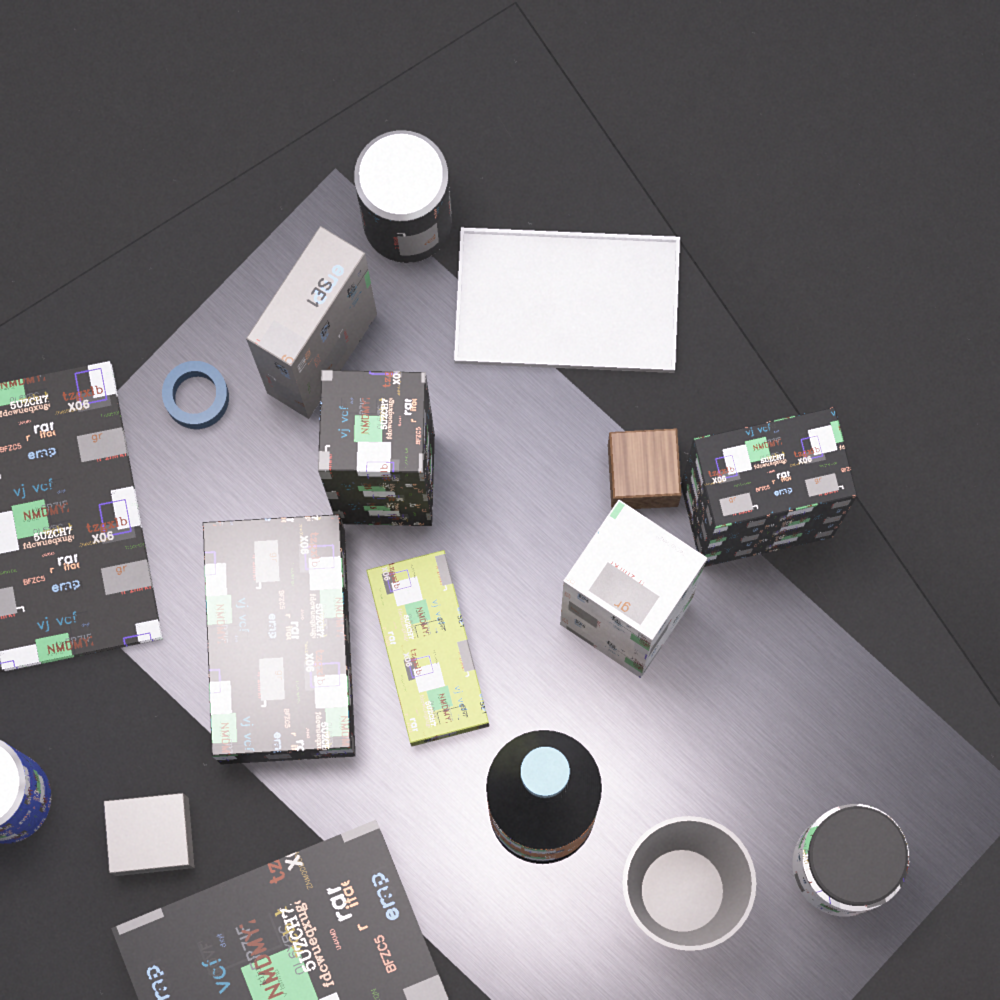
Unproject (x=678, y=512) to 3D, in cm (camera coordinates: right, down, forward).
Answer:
(13.0, 0.9, 219.0)

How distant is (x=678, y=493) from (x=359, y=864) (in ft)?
1.14

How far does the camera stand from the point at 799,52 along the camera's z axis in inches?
114.19

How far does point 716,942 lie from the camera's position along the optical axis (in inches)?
80.19

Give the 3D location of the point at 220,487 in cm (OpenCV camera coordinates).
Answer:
(-20.4, -0.9, 219.6)

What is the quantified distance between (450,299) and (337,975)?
0.50 meters

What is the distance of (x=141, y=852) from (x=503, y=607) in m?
0.31

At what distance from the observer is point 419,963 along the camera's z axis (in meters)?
2.11

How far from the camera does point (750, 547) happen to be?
2141mm

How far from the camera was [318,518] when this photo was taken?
212.7cm

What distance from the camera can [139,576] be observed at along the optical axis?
7.131 feet

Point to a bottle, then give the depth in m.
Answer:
[543, 796], 1.861 m

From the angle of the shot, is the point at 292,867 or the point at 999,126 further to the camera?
the point at 999,126

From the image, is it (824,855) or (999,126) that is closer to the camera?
(824,855)

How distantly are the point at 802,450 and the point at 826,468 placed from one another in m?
0.02

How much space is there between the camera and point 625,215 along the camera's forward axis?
2.23m

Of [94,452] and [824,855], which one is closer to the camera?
[824,855]

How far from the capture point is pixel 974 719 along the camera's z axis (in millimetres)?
2162
